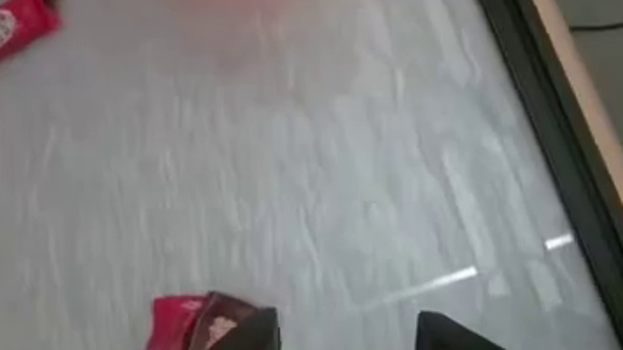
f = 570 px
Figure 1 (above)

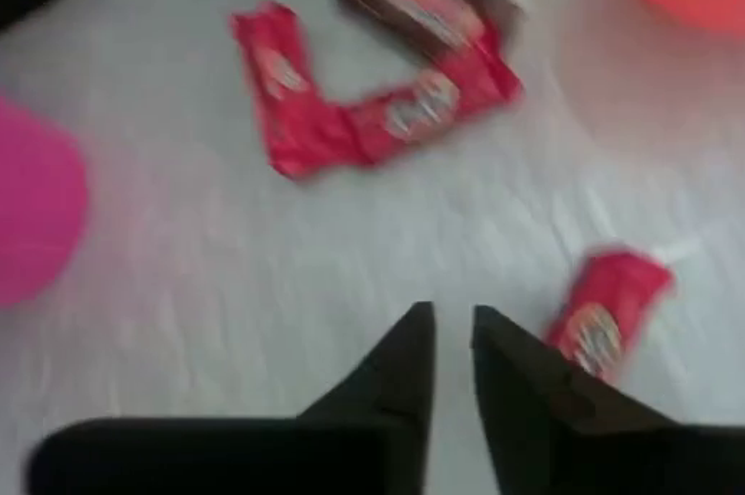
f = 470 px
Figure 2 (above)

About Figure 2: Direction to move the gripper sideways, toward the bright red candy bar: right.
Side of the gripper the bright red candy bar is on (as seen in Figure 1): left
